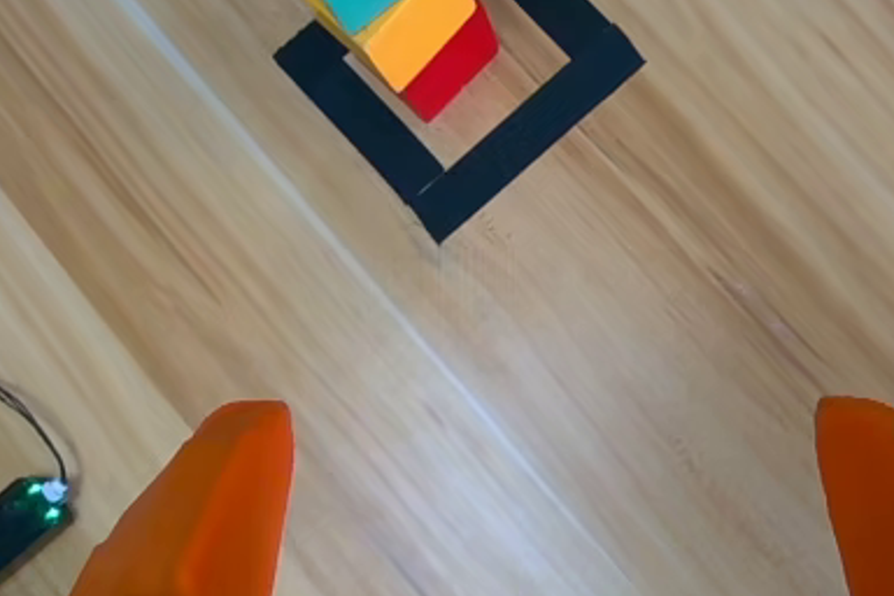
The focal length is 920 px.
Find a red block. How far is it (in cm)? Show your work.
Location: (469, 47)
Opposite edges: (414, 113), (491, 25)
Size in pixels = sqrt((491 - 414)^2 + (113 - 25)^2) = 117 px
Real size ≈ 4.1 cm
Distance from the camera = focal length * real size / size in pixels = 920 * 4.1 / 117 = 32.2 cm
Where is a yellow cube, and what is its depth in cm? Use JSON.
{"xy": [403, 40], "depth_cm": 28.3}
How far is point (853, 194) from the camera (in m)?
0.325
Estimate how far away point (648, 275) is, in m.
0.333
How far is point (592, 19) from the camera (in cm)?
34.1
